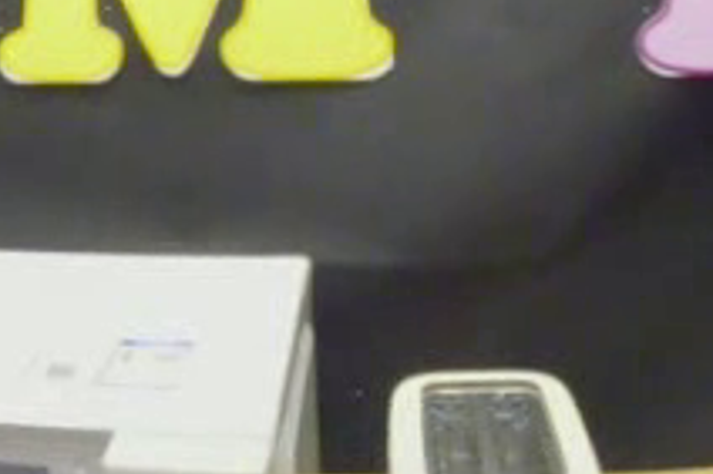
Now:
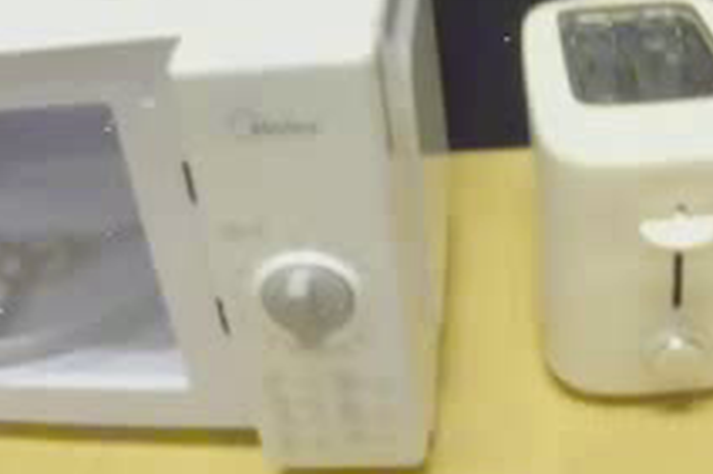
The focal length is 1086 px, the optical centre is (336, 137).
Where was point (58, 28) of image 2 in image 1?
[8, 401]
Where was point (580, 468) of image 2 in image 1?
out of view
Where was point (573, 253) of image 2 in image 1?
out of view
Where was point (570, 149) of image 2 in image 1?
out of view
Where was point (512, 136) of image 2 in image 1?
out of view
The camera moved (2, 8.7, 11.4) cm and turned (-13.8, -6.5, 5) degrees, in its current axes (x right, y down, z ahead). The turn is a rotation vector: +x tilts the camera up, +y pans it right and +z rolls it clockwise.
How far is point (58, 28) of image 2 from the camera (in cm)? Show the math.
Same point in image 1: (8, 401)
Lens distortion: too large to triangulate
Depth by eye ≈ 45.5 cm
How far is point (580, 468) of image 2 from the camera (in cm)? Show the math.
Same point in image 1: out of view, so can't triangulate
Depth by eye ≈ 48.8 cm
